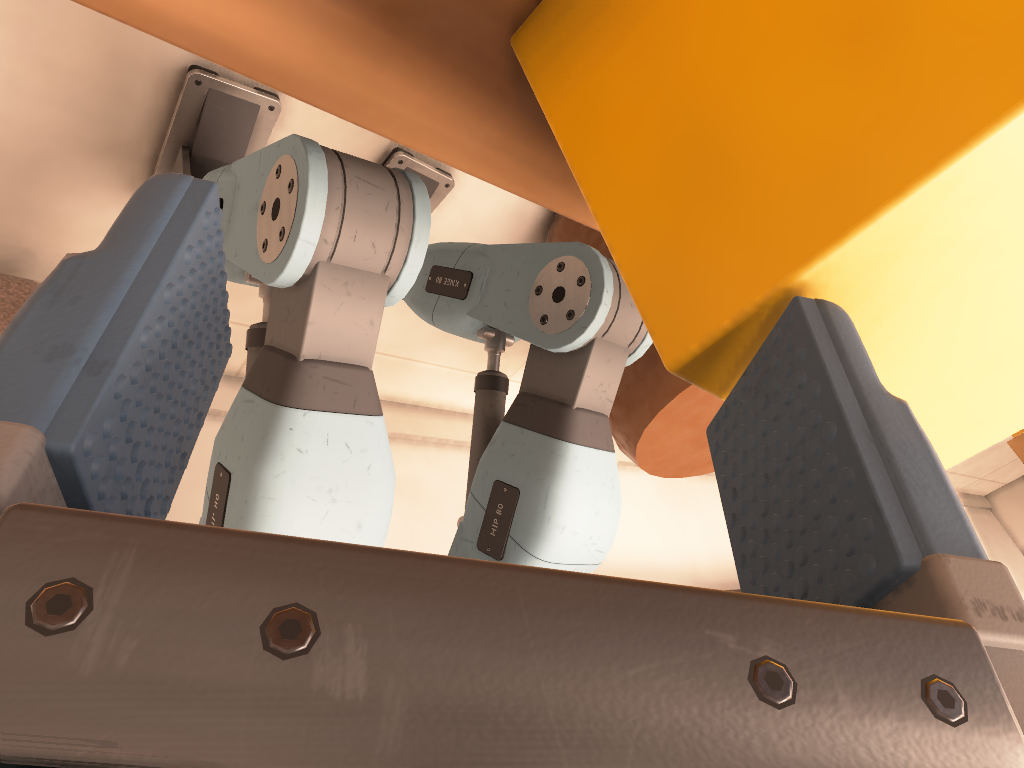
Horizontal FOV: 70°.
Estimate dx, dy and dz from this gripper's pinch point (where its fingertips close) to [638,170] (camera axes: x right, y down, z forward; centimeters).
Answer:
(3.0, -3.6, 3.0)

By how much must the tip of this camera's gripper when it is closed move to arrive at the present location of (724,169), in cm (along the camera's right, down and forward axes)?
(4.4, -3.2, 1.3)

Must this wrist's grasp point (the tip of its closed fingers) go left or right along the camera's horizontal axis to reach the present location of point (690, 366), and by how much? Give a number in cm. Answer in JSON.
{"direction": "right", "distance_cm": 3.6}

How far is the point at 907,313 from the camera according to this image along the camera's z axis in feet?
0.471

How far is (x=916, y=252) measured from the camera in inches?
5.06

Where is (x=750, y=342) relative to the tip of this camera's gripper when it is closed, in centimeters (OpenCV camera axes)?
(4.7, 0.3, 0.7)

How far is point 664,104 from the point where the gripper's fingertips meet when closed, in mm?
69

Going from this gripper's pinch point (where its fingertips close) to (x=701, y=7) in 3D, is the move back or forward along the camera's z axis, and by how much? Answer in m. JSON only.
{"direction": "forward", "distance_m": 0.030}

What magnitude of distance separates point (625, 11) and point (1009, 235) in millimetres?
102

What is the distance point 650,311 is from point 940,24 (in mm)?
67

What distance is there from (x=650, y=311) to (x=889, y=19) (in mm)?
65

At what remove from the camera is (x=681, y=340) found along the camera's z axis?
139 mm

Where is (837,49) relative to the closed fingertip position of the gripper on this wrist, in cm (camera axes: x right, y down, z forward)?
(6.2, -5.1, 0.2)

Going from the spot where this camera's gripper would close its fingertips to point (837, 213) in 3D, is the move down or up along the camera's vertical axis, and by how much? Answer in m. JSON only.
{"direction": "up", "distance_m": 0.018}

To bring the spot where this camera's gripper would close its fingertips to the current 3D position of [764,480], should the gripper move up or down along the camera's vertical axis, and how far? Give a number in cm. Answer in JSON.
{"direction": "down", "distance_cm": 2.7}

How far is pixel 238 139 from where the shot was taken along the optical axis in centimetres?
101.6

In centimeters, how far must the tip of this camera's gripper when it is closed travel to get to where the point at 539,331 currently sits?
72.2

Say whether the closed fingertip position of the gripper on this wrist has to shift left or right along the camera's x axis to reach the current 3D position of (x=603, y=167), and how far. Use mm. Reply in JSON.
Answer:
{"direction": "right", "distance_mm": 23}

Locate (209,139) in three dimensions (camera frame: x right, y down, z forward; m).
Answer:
(-0.416, -0.336, 0.999)

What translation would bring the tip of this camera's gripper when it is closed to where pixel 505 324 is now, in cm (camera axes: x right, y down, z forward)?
(-0.6, -6.2, 76.3)
